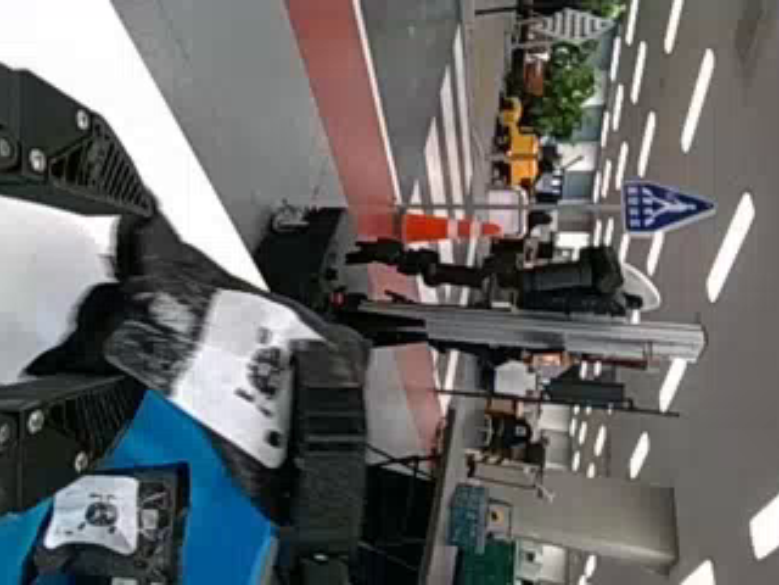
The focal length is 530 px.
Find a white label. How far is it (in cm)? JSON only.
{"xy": [93, 517], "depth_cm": 37.8}
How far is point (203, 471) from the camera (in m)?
0.556
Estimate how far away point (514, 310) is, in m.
1.843
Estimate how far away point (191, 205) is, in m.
0.524
